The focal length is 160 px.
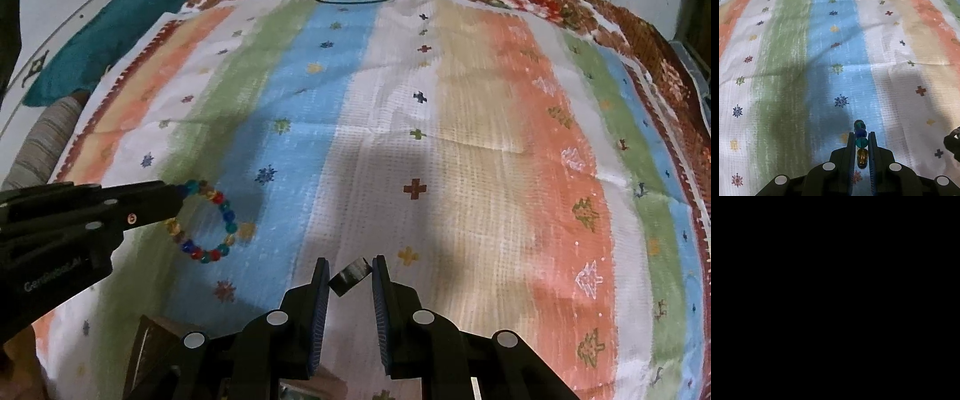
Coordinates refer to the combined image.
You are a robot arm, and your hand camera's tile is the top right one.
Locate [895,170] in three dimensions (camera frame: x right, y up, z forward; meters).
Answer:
(0.029, -0.038, 0.071)

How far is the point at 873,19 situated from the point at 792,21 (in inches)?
7.44

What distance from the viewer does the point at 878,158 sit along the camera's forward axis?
8.6 cm

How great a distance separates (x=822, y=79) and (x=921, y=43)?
234mm

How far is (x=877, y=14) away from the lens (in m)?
0.34

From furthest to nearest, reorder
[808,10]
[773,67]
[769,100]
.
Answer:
[808,10] > [773,67] > [769,100]

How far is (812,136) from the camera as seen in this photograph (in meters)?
0.22

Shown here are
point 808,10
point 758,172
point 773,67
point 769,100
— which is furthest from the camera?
point 808,10

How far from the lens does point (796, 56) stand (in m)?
0.28

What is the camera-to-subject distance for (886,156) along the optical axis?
0.287ft

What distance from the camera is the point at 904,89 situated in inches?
9.83

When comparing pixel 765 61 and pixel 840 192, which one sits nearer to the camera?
pixel 840 192

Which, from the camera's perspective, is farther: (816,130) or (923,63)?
(923,63)

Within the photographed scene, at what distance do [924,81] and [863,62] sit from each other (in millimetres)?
120

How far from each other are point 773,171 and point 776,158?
0.02 metres

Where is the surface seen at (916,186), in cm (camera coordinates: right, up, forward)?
(3.5, -4.2, 5.7)

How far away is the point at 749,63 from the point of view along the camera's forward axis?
0.27 meters

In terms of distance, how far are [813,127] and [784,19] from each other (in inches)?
10.67

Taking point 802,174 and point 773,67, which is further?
point 773,67

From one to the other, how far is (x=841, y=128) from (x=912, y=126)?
0.366 ft

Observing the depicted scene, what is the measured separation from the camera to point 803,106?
0.24 m

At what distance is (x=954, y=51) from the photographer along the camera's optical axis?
300mm

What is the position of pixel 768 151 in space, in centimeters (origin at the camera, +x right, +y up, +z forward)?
(-10.8, -7.8, 20.3)
